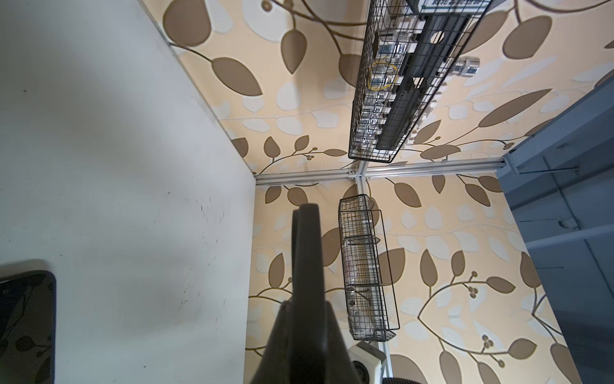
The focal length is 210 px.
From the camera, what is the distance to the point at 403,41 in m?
0.248

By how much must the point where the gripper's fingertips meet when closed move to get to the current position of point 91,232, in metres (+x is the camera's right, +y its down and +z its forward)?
(-0.226, -0.011, 0.132)

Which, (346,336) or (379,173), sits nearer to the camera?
(346,336)

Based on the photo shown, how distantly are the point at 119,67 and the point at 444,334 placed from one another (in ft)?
3.066

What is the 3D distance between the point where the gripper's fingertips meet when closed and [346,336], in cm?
68.8

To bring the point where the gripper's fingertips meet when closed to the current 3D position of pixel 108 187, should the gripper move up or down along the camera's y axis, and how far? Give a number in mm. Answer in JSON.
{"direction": "up", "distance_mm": 57}

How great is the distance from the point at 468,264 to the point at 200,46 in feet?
3.074

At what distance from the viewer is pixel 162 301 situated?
0.317m

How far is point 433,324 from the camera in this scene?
65.7 centimetres

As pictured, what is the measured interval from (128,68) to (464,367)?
0.988 metres

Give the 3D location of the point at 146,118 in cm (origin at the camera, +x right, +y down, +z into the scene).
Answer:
(-23.2, -10.0, 31.0)

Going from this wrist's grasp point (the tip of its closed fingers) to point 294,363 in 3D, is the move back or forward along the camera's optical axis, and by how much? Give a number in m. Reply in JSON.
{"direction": "back", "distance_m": 0.039}

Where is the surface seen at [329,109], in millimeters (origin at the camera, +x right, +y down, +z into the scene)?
(61, -203, 562)

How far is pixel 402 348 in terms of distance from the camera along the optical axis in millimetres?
639

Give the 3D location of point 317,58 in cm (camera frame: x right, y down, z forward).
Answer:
(2.2, -25.5, 43.6)

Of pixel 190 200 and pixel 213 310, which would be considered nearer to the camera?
pixel 190 200

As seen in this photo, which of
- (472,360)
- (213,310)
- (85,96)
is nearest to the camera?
(85,96)

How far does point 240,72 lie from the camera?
0.458m

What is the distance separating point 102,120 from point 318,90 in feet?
1.307

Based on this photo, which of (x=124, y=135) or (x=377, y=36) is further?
(x=124, y=135)

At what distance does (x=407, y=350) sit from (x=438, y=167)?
1.962 ft

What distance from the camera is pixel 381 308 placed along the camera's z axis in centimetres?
65.8

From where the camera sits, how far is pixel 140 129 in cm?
29.8

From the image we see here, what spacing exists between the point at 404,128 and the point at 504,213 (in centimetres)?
69.9

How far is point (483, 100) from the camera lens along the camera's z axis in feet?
1.812

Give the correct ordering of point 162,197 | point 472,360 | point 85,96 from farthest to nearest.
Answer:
point 472,360 → point 162,197 → point 85,96

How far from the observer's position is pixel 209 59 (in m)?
0.429
